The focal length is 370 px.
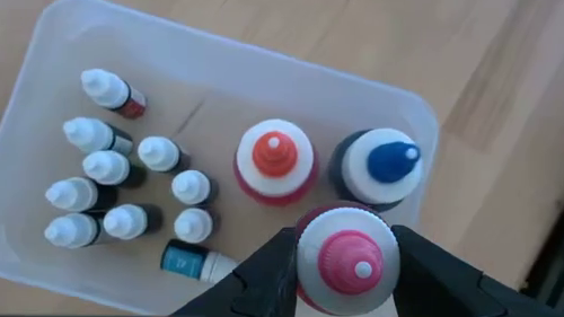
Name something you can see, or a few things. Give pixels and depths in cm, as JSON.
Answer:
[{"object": "blue-capped bottle", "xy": [382, 166], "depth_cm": 12.8}, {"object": "pink-capped bottle", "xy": [346, 262], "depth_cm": 8.6}, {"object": "tray", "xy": [36, 96], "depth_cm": 23.0}]

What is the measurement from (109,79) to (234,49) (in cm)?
8.1

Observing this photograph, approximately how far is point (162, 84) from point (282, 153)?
0.432 ft

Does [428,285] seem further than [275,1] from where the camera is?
No

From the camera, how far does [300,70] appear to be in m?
0.235

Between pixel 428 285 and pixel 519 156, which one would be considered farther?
pixel 519 156

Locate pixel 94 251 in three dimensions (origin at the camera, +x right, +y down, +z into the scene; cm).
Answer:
(-11.1, 5.5, 21.7)

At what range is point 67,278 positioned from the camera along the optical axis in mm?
215

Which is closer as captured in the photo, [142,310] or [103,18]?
[142,310]

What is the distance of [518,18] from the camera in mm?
243

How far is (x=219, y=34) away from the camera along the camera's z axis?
0.781 ft

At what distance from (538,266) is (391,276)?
194 millimetres

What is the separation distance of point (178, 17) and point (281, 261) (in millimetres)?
206

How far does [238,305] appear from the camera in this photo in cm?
6.0

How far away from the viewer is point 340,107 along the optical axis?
233mm

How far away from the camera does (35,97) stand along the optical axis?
23.0 cm

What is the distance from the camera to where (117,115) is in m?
0.228

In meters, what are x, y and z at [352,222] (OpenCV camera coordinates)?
(0.018, 0.017, 0.092)
